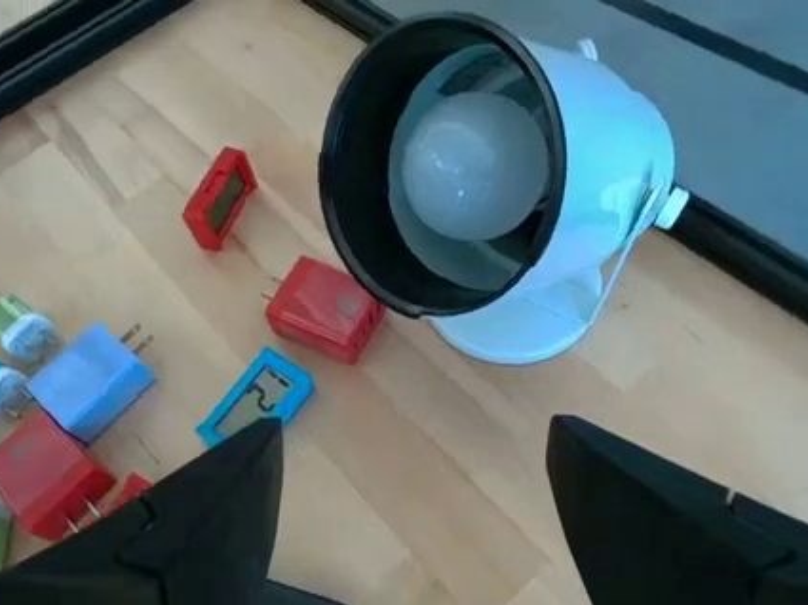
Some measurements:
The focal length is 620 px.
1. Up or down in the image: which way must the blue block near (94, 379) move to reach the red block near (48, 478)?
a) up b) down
b
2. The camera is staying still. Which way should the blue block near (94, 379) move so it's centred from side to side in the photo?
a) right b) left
a
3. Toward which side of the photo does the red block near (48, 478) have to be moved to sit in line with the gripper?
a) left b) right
b
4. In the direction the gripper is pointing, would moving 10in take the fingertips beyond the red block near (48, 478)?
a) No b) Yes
b
